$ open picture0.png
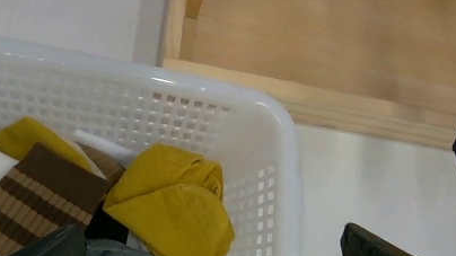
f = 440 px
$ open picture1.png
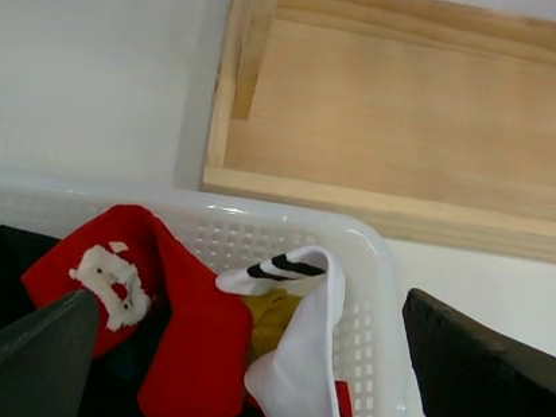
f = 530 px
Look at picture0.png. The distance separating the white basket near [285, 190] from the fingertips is 0.172m.
